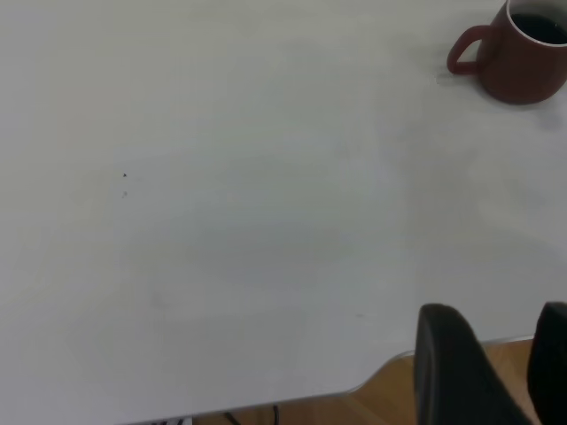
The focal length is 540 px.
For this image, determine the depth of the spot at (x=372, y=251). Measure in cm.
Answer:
~50.4 cm
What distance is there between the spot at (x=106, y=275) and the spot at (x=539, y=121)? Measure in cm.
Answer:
~45.5 cm
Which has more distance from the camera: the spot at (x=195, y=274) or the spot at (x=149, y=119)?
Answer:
The spot at (x=149, y=119)
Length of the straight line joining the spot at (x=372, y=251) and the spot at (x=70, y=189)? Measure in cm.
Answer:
~29.8 cm
